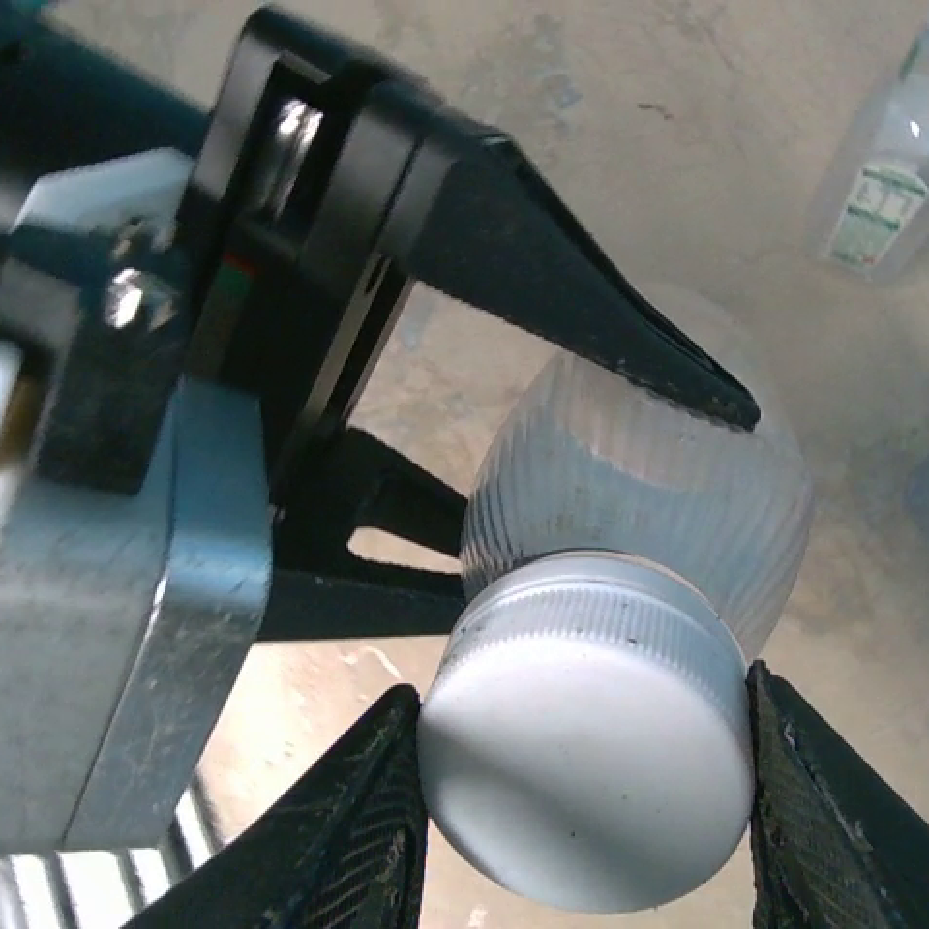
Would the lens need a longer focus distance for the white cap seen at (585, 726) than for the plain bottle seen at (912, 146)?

no

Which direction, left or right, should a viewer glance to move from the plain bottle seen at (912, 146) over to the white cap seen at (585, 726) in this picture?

left

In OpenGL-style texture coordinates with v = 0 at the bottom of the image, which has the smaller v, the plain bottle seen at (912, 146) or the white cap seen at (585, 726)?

the white cap

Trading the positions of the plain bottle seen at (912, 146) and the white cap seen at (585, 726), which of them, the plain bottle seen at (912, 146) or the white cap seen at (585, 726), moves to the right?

the white cap

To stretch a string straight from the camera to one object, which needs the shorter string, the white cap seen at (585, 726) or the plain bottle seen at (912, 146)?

the white cap

